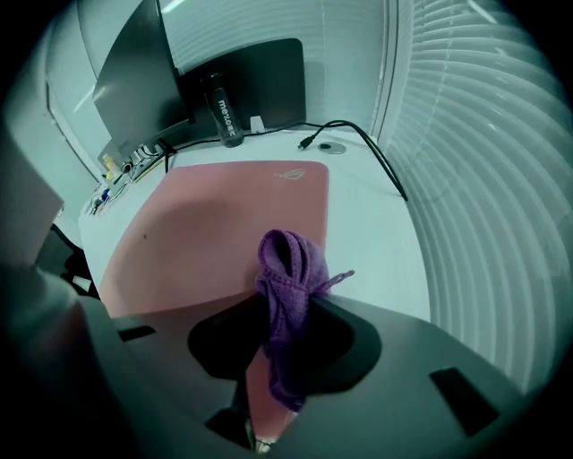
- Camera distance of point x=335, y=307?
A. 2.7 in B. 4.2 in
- A.
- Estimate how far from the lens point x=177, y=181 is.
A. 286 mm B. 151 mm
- A.
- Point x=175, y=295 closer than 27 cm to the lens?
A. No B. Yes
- B.
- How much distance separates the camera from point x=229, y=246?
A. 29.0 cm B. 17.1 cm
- B.
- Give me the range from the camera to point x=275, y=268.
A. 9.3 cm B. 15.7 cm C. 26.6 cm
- A.
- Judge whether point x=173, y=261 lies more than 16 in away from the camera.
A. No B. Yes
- A.
